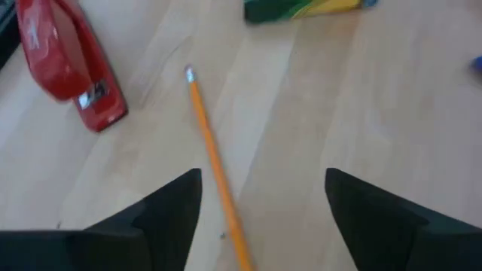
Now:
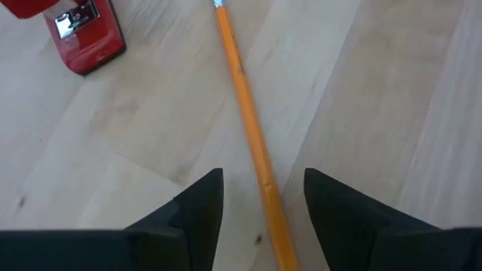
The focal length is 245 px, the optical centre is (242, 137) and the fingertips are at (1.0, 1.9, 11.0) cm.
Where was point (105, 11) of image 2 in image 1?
[112, 88]
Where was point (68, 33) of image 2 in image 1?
[87, 105]
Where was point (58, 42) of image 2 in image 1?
[80, 111]
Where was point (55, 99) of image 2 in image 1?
[79, 150]
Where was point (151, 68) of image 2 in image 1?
[146, 125]
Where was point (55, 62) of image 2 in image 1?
[76, 123]
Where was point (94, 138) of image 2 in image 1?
[108, 175]
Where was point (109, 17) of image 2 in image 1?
[115, 92]
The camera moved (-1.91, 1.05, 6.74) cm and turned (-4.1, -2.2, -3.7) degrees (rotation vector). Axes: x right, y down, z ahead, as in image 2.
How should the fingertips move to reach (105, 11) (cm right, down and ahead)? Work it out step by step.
Match in image 1: (112, 88)
Lens distortion: small
Without the rotation = (112, 88) rotated by (4.1, 2.2, 3.7) degrees = (126, 63)
Parallax in y = 63 - 11 = 52 px
Pixels from centre = 63 - 137 = -74 px
Depth = (focal length · move down - pixels from centre · move ahead) / parallax = (245 · 1.05 - (-74) · 6.74) / 52 = (257.25 - (-498.76)) / 52 = 756.01 / 52 = 14.5 cm
Right of the camera ≈ -8.2 cm
Down from the camera ≈ -7.6 cm
From the fingertips = (right, down, depth) - fingertips = (-8.2, -7.6, 14.5) - (1.0, 1.9, 11.0) = (-9.2, -9.5, 3.5) cm
Between the fingers? no
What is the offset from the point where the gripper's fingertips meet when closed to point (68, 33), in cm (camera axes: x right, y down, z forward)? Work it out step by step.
Match in image 1: (87, 105)
Lens distortion: small
Without the rotation = (87, 105) rotated by (4.1, 2.2, 3.7) degrees = (101, 78)
Parallax in y = 78 - 33 = 45 px
Pixels from centre = 78 - 137 = -59 px
Depth = (focal length · move down - pixels from centre · move ahead) / parallax = (245 · 1.05 - (-59) · 6.74) / 45 = (257.25 - (-397.66)) / 45 = 654.91 / 45 = 14.6 cm
Right of the camera ≈ -10.6 cm
Down from the camera ≈ -6.3 cm
From the fingertips = (right, down, depth) - fingertips = (-10.6, -6.3, 14.6) - (1.0, 1.9, 11.0) = (-11.6, -8.2, 3.6) cm
Between the fingers? no
